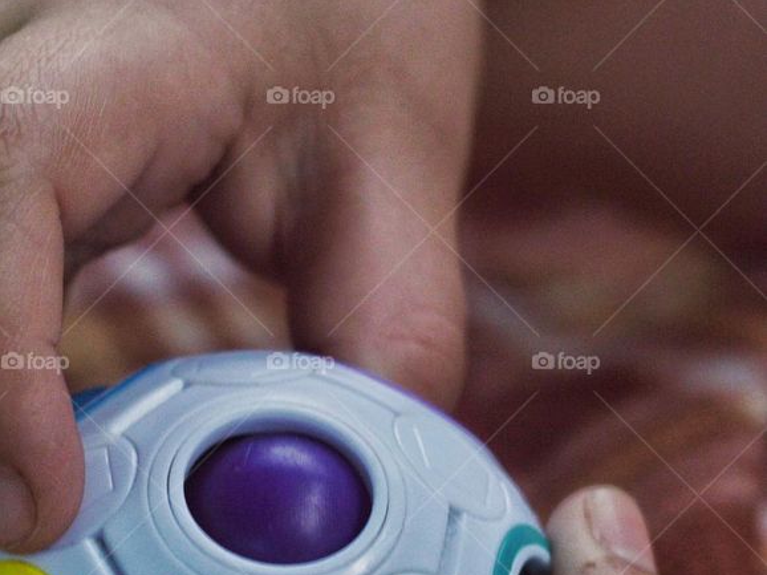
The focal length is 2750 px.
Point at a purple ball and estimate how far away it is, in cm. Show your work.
Position in the image: (279, 497)
Endpoints: (185, 488), (370, 507)
Apparent span = sqrt((370 - 185)**2 + (507 - 488)**2) = 186 px
True span ~ 2.2 cm
Depth = focal length * true span / apparent span = 2750 * 2.2 / 186 = 32.5 cm
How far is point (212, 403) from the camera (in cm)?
33.6
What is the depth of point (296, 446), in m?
0.33
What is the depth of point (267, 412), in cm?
33.2
